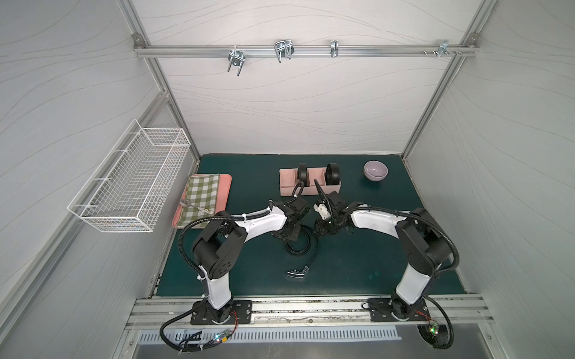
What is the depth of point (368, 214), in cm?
62.8
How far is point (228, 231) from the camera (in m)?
0.533
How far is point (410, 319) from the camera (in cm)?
73.5
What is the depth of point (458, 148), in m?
0.882
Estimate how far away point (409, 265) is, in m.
0.525
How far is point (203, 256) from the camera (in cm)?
48.8
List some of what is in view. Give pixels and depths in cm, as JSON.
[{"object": "black leather belt", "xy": [302, 174], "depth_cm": 98.5}, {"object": "aluminium base rail", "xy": [154, 312], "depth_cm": 76.1}, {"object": "white cartoon handle spoon", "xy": [185, 202], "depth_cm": 100.1}, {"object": "purple small bowl", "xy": [374, 170], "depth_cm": 113.8}]
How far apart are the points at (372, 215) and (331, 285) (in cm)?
36.0
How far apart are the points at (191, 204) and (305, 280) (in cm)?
61.6
